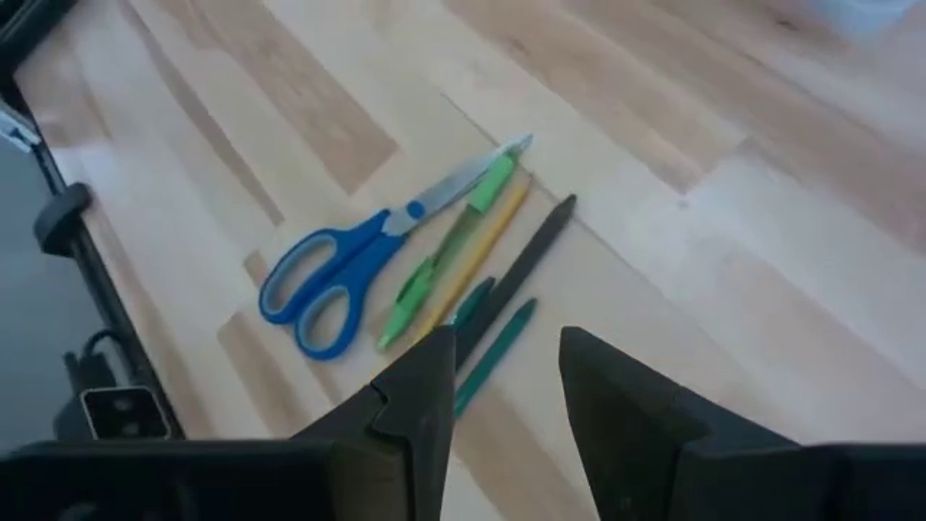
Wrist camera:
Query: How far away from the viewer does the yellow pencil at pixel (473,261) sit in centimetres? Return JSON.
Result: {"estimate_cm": 26.9}
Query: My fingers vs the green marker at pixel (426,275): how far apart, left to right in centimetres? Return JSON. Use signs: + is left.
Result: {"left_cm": 3.3}
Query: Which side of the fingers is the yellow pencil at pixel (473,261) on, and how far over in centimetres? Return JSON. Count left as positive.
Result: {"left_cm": 0.6}
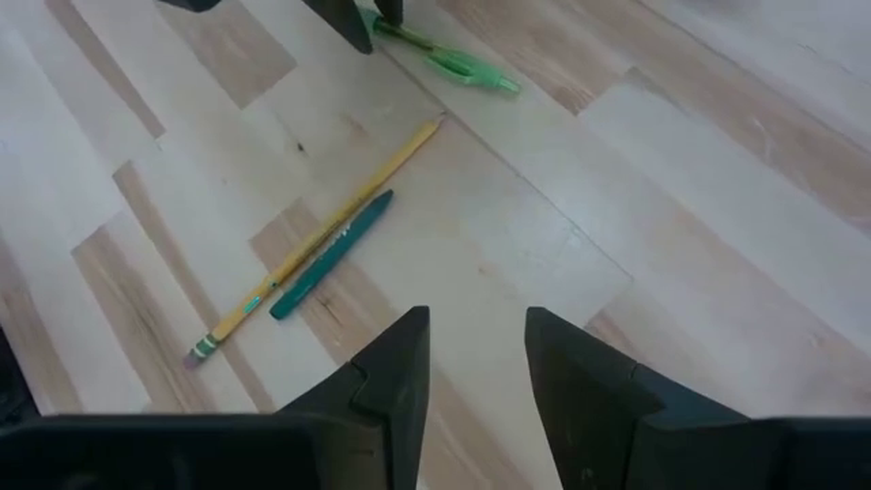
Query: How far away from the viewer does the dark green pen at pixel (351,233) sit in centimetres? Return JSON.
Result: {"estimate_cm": 23.4}
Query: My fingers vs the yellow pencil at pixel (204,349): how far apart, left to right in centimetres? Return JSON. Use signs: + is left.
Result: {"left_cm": 13.3}
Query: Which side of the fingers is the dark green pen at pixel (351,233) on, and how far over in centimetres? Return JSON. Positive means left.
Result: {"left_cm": 5.6}
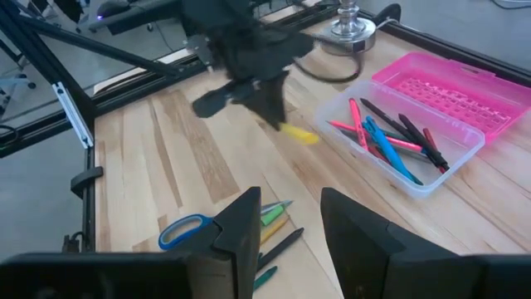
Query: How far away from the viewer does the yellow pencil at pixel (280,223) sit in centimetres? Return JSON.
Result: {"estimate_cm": 37.3}
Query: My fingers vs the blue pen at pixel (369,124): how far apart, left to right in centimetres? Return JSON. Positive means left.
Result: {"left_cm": -15.4}
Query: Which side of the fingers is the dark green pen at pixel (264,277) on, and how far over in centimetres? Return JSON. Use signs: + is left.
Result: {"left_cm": 1.4}
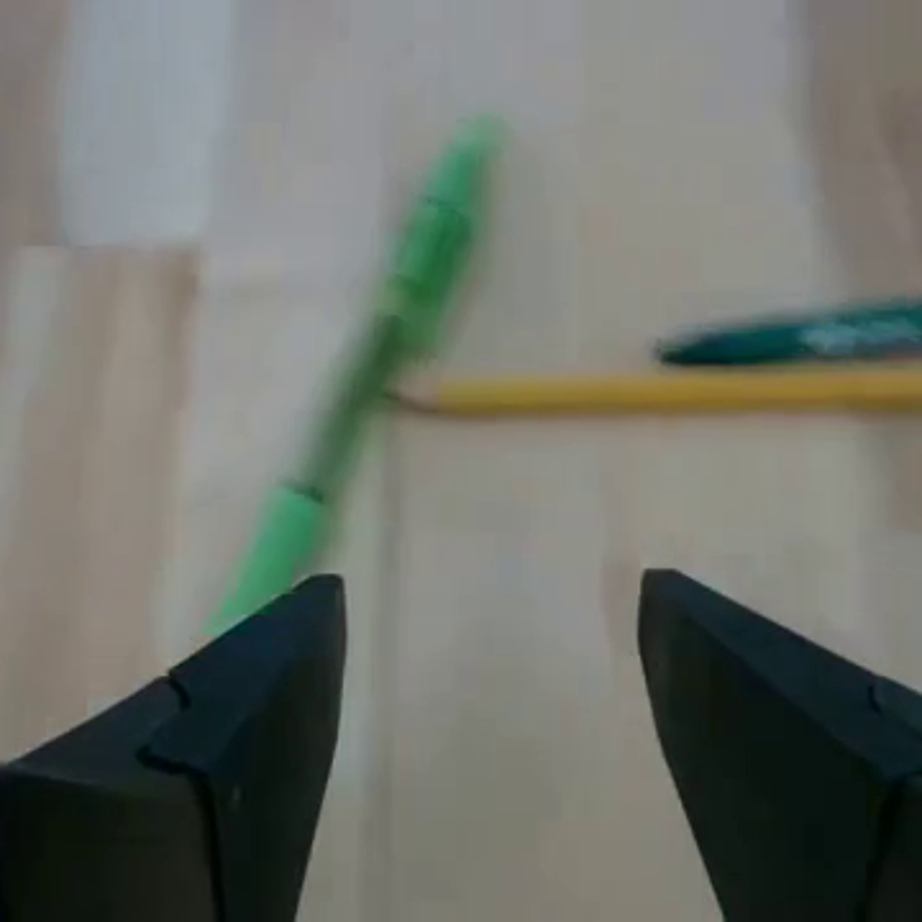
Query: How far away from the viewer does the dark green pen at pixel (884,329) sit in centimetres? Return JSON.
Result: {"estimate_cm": 16.3}
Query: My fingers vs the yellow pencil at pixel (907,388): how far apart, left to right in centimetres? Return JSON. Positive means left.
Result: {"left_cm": -8.4}
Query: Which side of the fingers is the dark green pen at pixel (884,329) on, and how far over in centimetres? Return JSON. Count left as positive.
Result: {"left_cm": -8.1}
